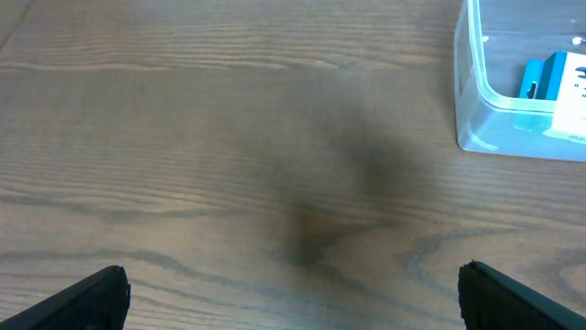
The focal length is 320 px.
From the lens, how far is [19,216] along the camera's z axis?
1.200 ft

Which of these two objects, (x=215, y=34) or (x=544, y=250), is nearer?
(x=544, y=250)

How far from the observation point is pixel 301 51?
402mm

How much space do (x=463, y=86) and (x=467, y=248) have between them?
14.6 cm

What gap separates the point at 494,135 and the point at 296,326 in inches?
9.22

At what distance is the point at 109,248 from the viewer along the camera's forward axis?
13.05 inches

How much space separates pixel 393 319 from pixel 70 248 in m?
0.33

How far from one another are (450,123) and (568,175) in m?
0.11

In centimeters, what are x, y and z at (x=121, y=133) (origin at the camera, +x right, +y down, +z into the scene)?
(-20.7, -3.8, 39.2)

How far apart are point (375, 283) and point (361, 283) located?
0.039ft

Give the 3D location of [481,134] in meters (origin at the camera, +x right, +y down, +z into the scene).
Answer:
(0.164, -0.027, 0.273)

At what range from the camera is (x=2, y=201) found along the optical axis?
0.38 m

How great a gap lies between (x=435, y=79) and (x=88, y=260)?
41.4 centimetres

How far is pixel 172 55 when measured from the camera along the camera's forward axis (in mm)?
436

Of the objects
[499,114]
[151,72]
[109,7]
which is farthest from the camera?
[109,7]

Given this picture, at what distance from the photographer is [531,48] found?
1.149 feet

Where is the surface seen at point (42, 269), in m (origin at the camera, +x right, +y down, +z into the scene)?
(-0.257, 0.106, 0.334)

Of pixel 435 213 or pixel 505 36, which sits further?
pixel 505 36

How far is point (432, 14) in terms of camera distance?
394 millimetres

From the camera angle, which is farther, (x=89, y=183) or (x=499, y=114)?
(x=89, y=183)

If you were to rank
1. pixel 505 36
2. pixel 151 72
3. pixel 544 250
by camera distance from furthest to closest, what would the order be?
pixel 151 72 → pixel 505 36 → pixel 544 250

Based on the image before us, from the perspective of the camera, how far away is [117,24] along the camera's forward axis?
48.3cm

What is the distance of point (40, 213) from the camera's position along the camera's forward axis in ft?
1.19
